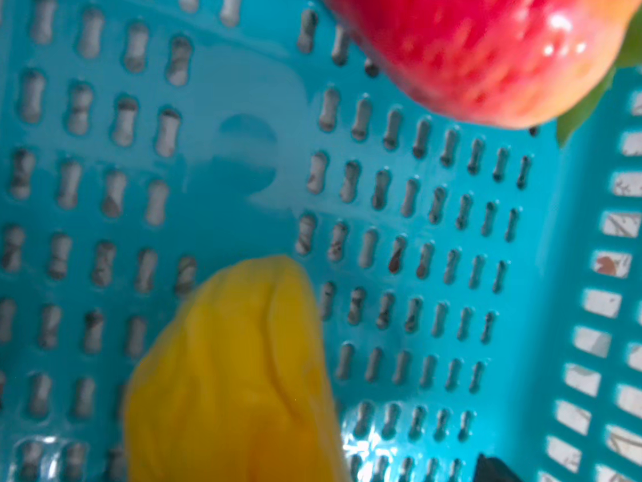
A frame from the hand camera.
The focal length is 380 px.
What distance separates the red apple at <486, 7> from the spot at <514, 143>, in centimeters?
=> Around 5.9 cm.
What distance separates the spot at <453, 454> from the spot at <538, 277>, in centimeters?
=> Around 5.9 cm.
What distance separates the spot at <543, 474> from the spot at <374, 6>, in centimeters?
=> Around 12.7 cm.
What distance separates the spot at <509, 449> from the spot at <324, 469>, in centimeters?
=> Around 8.6 cm.
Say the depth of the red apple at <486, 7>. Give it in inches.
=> Roughly 2.6 in from the viewpoint.
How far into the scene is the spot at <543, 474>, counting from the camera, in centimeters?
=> About 11.3 cm.
